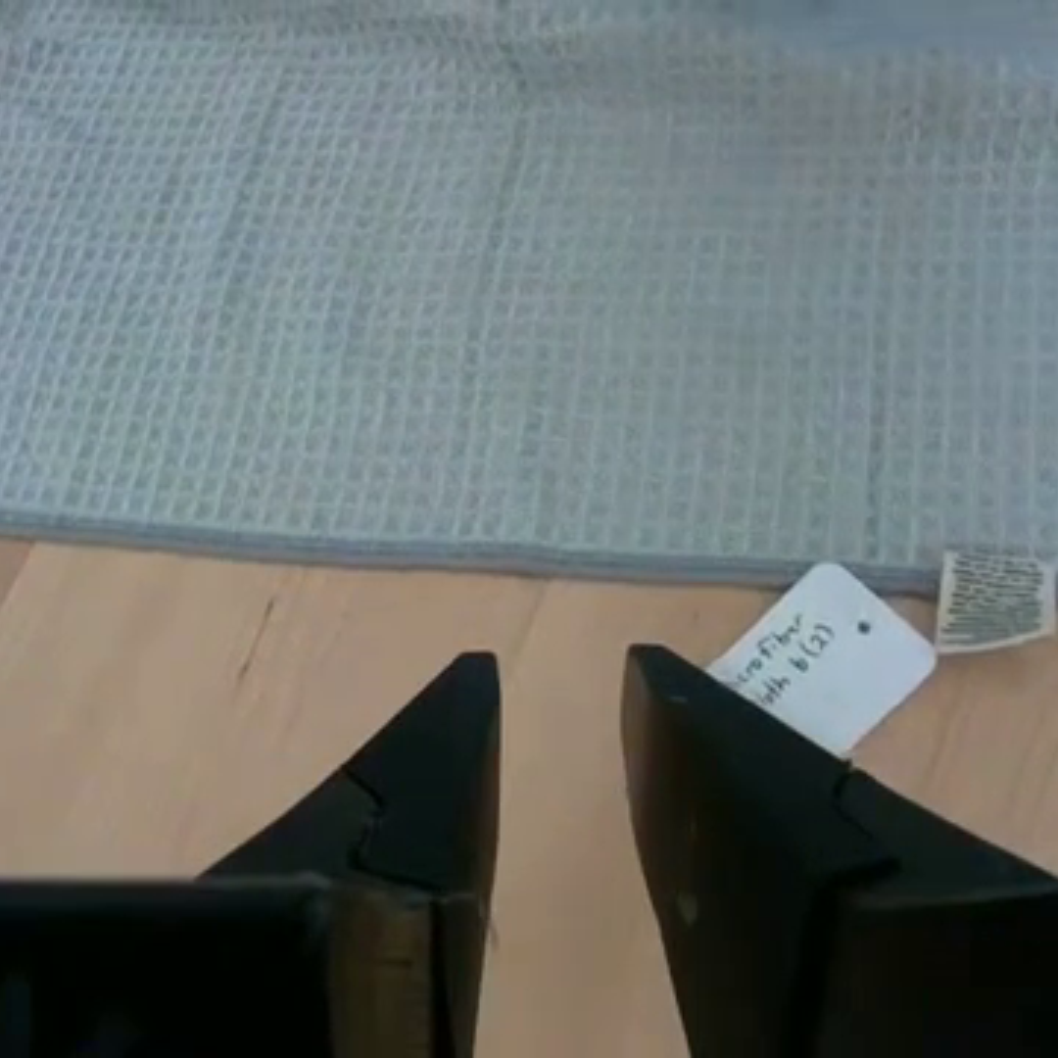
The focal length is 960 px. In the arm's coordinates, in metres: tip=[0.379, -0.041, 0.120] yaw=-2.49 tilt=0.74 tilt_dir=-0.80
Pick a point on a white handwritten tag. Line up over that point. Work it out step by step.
White handwritten tag: at (827, 662)
Going straight down, the gripper lands at: (561, 815)
Offset right in the picture ≈ 0.065 m
Offset up in the picture ≈ 0.034 m
Picture right, in the arm's axes = (cos(yaw), sin(yaw)) = (cos(-2.49), sin(-2.49)) = (-0.795, -0.606)
Picture up, in the arm's axes = (-sin(yaw), cos(yaw)) = (0.606, -0.795)
Move = offset right × picture right + offset up × picture up = 0.065 × (-0.795, -0.606) + 0.034 × (0.606, -0.795) = (-0.031, -0.066) m
Goal = tip + move = (0.379, -0.041) + (-0.031, -0.066) = (0.348, -0.107) m
Length of the move = √((-0.031)² + (-0.066)²) = 0.073 m
Lined up already (within 0.02 m)? 0.073 ≥ 0.02, so no
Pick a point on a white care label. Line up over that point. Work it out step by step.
White care label: at (997, 606)
Going straight down, the gripper lands at: (561, 815)
Offset right in the picture ≈ 0.105 m
Offset up in the picture ≈ 0.046 m
Picture right, in the arm's axes = (cos(yaw), sin(yaw)) = (cos(-2.49), sin(-2.49)) = (-0.795, -0.606)
Picture up, in the arm's axes = (-sin(yaw), cos(yaw)) = (0.606, -0.795)
Move = offset right × picture right + offset up × picture up = 0.105 × (-0.795, -0.606) + 0.046 × (0.606, -0.795) = (-0.056, -0.100) m
Goal = tip + move = (0.379, -0.041) + (-0.056, -0.100) = (0.323, -0.141) m
Length of the move = √((-0.056)² + (-0.100)²) = 0.115 m
Lined up already (within 0.02 m)? 0.115 ≥ 0.02, so no
